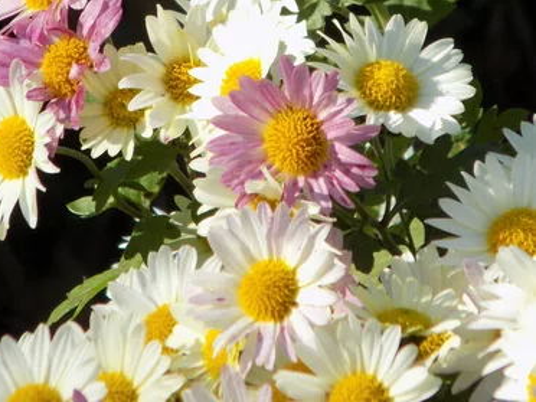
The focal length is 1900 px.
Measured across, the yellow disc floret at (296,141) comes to 1.9 cm.
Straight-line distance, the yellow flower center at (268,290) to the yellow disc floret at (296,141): 4.0 cm.
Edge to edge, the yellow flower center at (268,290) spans 1.7 cm.
